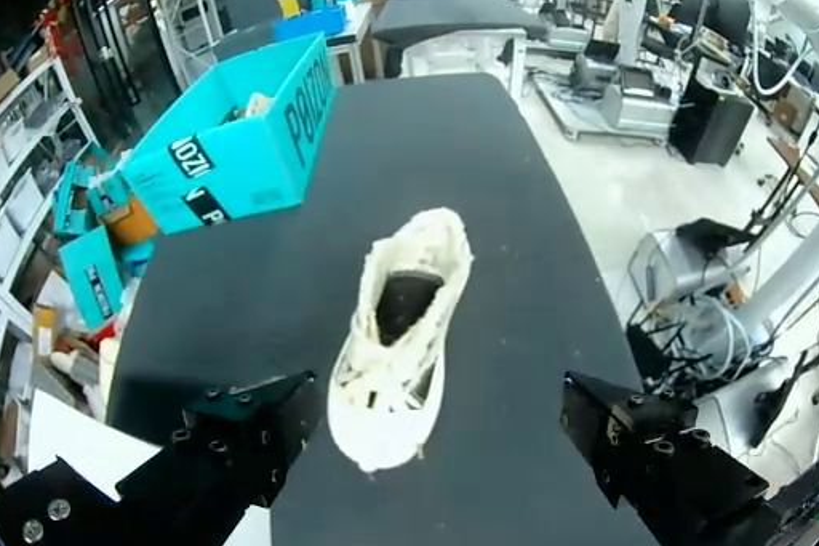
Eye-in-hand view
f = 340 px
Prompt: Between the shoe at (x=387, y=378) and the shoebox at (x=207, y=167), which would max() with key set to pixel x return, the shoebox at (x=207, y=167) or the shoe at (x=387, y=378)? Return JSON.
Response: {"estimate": "the shoe"}

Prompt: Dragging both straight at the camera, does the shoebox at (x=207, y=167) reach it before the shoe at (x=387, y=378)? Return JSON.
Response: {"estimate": "no"}

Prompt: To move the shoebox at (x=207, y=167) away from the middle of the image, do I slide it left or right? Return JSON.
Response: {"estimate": "left"}

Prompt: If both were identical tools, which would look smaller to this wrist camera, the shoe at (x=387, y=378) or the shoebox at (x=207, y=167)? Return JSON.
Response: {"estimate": "the shoebox"}

